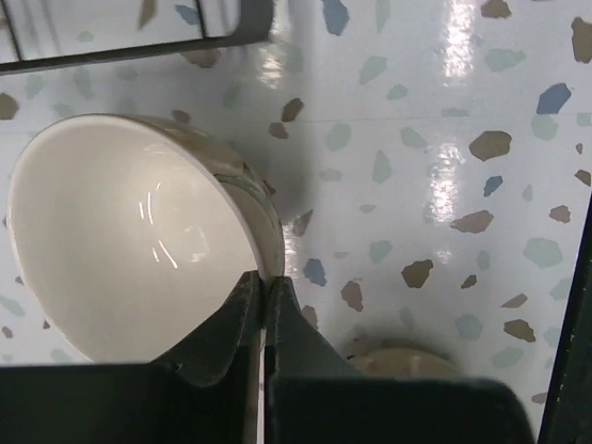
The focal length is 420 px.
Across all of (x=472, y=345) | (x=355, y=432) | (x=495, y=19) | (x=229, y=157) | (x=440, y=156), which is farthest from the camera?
(x=472, y=345)

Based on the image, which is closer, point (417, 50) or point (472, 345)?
point (417, 50)

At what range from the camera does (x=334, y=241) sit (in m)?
0.231

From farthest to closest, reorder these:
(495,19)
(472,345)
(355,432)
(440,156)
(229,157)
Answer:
(472,345), (440,156), (495,19), (229,157), (355,432)

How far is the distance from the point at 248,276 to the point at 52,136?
0.083m

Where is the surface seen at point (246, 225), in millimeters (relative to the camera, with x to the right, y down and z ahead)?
(-15, 1, 129)

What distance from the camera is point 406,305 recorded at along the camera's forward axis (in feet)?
0.790

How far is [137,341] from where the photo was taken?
0.567ft

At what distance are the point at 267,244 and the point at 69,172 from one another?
83 mm

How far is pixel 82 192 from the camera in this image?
165 mm

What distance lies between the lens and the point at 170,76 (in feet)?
0.677

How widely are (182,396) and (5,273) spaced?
29.3 centimetres

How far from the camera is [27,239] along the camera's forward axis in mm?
157

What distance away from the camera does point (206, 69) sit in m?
0.203

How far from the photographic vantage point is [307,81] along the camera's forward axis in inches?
7.83

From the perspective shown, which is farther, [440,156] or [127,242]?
[440,156]

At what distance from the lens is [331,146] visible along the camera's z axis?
0.210 metres

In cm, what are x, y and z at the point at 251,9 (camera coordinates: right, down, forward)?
(-2.1, -9.8, 18.9)

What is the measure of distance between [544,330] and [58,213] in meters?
0.254

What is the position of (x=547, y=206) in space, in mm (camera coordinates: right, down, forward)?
(126, -8, 208)

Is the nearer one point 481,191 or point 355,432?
point 355,432

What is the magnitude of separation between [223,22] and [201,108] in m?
0.043

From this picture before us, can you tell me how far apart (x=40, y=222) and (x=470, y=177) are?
7.64 inches
